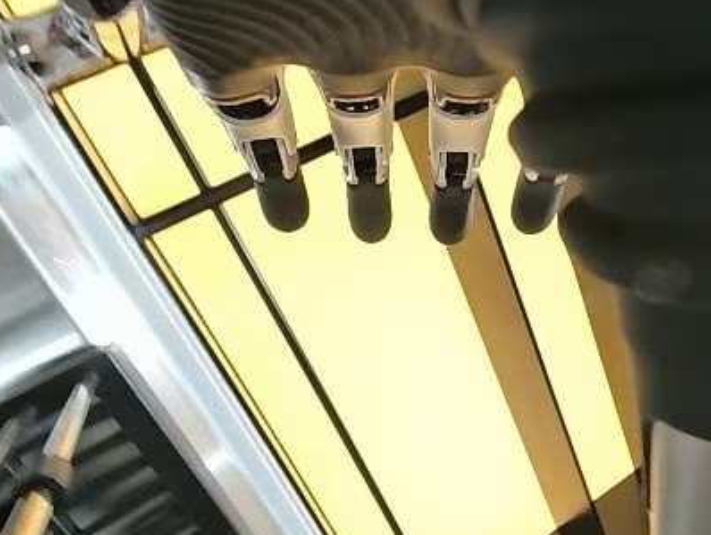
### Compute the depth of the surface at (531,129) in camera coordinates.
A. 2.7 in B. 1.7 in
A

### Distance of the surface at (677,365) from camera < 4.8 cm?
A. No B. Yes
A

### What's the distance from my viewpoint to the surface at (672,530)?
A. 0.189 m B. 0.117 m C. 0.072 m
C

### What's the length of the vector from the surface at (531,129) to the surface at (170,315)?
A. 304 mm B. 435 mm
B

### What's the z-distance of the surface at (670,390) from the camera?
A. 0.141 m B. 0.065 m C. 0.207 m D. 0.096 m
B

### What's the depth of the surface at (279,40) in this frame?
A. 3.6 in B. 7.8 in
A

